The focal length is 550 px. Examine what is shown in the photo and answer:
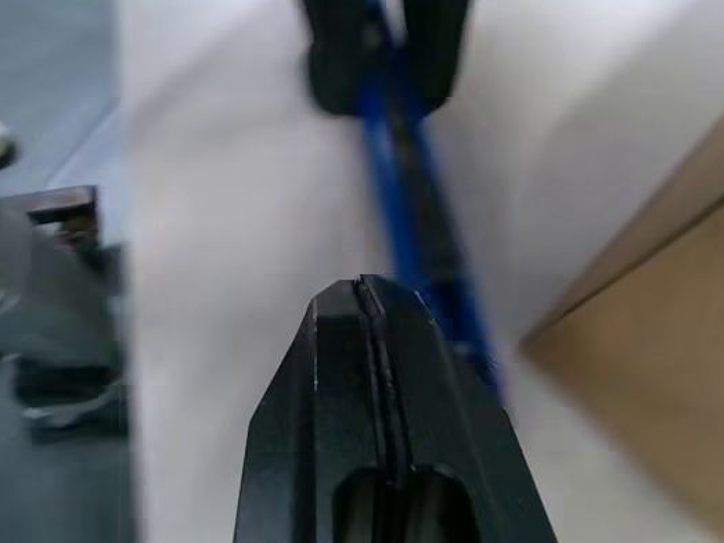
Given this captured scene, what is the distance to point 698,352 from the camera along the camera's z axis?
0.076 metres

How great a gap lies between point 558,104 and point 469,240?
54 millimetres

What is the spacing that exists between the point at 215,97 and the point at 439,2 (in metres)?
0.063

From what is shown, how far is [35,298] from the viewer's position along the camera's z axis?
0.377 metres

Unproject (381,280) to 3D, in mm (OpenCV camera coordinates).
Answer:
(3, 1, 89)

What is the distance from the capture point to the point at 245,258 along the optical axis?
0.124 meters

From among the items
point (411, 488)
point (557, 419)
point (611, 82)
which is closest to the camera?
point (411, 488)

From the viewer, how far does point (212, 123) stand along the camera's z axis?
0.139 meters

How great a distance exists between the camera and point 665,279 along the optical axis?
0.234 ft

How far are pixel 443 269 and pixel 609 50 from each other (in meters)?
0.103

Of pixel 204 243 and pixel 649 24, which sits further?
pixel 649 24

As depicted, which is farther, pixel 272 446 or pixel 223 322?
pixel 223 322

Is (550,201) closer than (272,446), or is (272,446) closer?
(272,446)

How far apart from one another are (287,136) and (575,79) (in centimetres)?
8.6

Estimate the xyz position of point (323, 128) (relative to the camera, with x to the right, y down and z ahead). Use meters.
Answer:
(-0.010, -0.038, 0.141)

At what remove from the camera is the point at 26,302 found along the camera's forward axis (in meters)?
0.370

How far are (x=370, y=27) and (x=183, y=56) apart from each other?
5.2 centimetres

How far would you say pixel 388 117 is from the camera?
5.21 inches

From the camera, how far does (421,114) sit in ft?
0.447

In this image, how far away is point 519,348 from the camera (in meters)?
0.118

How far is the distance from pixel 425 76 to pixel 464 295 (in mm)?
57

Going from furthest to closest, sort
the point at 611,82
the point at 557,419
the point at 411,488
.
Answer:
the point at 611,82
the point at 557,419
the point at 411,488

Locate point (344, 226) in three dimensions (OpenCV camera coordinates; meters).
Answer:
(-0.005, -0.011, 0.130)
